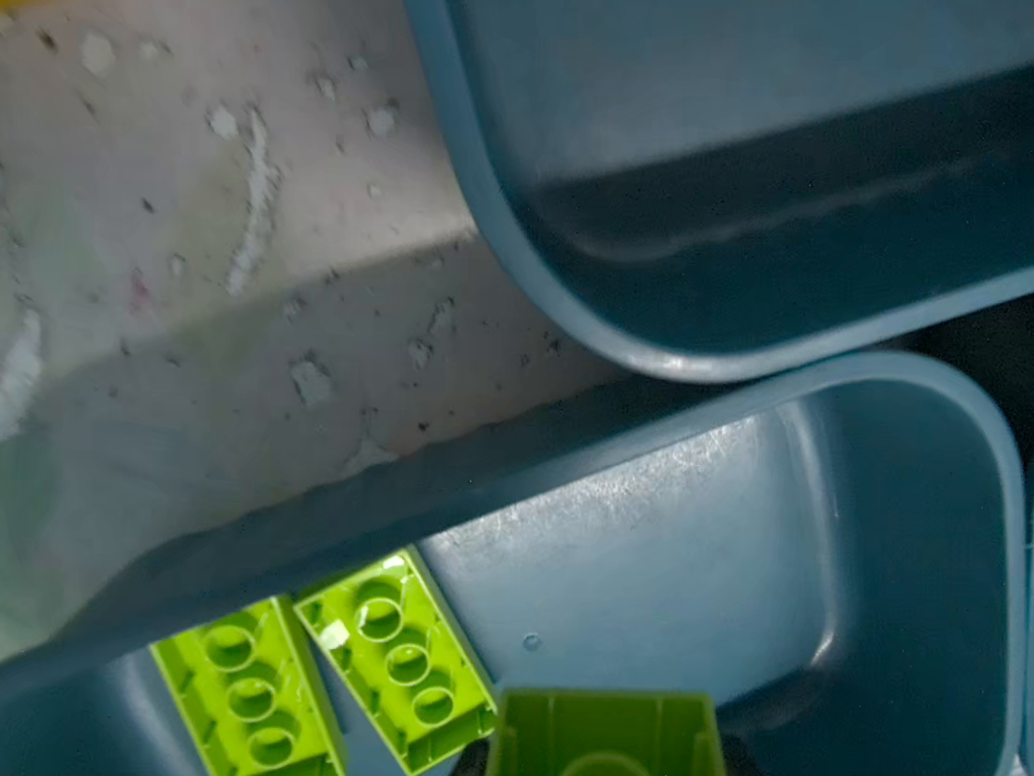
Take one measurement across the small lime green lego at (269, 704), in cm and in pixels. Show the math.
True size ≈ 3.5 cm
Edges: (191, 736), (321, 684)
Size in the image = √((321 - 191)² + (736 - 684)²) = 140 px
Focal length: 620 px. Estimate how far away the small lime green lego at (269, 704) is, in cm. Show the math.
Depth = focal length · true size / size in the image = 620 · 3.5 / 140 = 15.5 cm
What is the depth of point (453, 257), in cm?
16.3
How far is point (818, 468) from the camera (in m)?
0.200
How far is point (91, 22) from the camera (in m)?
0.131
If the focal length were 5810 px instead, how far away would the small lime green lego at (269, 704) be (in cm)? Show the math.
Depth = focal length · true size / size in the image = 5810 · 3.5 / 140 = 145.2 cm
